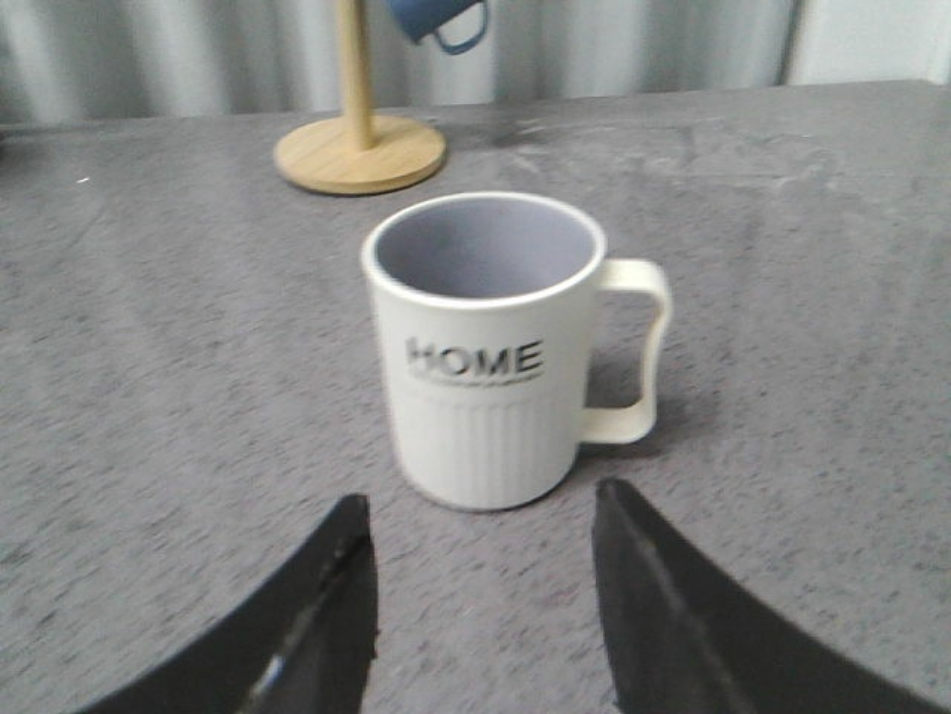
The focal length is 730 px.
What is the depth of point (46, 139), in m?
0.628
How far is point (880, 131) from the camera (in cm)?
58.9
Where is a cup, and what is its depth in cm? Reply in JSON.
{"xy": [486, 281], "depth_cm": 31.1}
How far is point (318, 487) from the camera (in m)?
0.299
